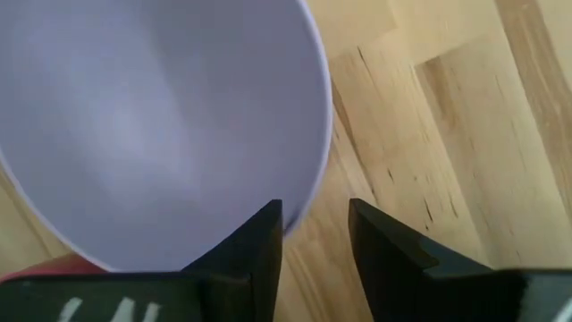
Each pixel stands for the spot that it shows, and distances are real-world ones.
Going straight from pixel (172, 234) to pixel (398, 146) covers 13.1 centimetres.
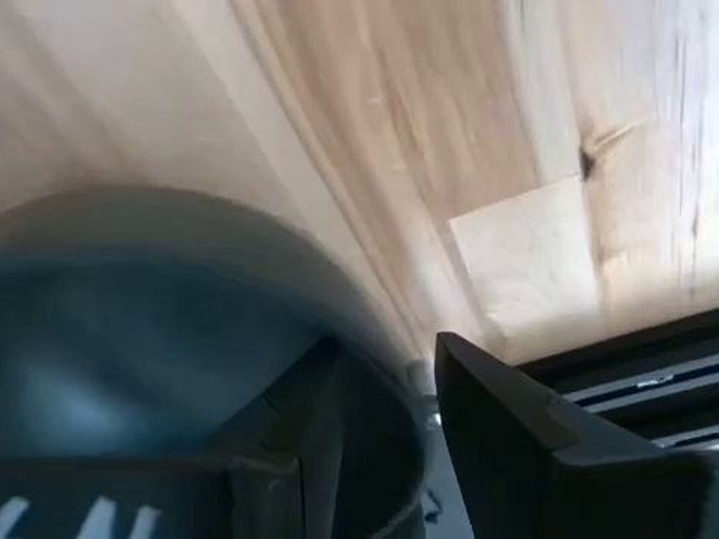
Going straight from pixel (265, 370) to pixel (150, 122) covers 8.9 centimetres.
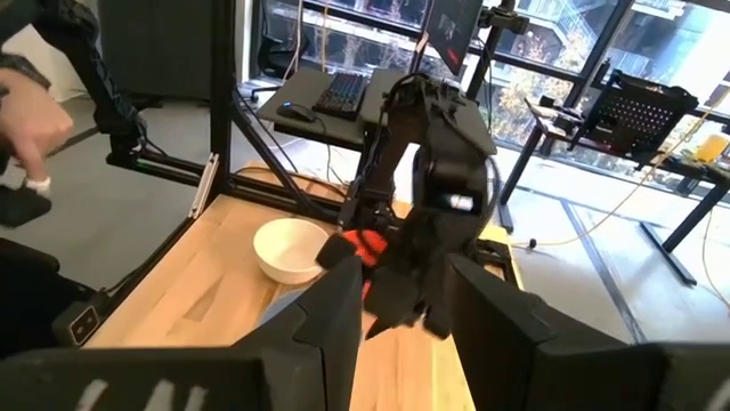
Going straight from pixel (157, 222) to pixel (111, 57) covers 160.9 centimetres.
